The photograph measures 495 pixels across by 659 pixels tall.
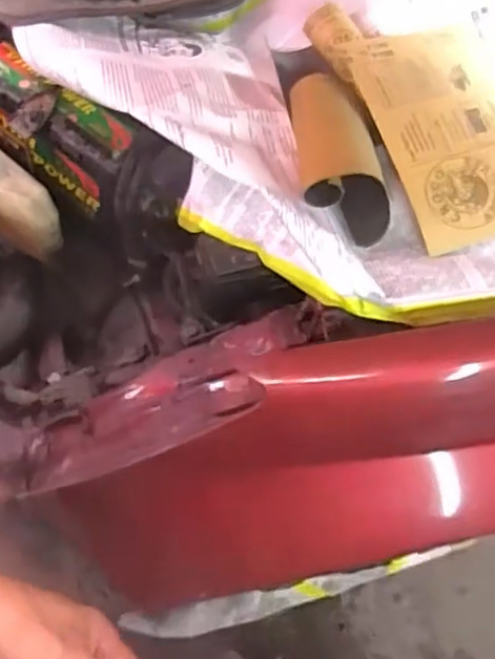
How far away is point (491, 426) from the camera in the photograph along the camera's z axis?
23.54 inches

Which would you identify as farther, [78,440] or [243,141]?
[78,440]

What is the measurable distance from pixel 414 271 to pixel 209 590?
0.351 meters

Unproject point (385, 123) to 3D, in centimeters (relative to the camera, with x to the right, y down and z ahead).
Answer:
(12.5, -19.1, 60.0)

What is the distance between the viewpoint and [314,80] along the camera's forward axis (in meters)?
0.617

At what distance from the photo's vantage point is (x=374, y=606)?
4.594ft

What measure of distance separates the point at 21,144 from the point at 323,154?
1.285 ft

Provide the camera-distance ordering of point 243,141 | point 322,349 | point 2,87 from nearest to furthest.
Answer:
point 322,349 → point 243,141 → point 2,87

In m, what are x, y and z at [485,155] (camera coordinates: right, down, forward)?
(0.206, -0.158, 0.599)

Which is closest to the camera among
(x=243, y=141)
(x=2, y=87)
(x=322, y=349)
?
(x=322, y=349)

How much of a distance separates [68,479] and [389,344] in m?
0.303

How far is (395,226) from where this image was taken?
0.610 meters

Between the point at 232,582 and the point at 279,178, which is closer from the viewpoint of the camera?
the point at 279,178

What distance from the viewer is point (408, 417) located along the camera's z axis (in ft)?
1.843

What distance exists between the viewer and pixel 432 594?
1.409m

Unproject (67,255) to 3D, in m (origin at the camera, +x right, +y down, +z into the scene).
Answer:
(-0.238, -0.097, 0.840)

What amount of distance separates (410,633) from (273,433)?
3.168ft

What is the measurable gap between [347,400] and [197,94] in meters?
0.310

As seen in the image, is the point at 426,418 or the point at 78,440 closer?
the point at 426,418

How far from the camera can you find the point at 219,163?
56.2cm

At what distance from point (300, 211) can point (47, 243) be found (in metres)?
0.338

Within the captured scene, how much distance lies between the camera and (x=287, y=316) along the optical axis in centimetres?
61.6

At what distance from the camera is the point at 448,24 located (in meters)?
0.661
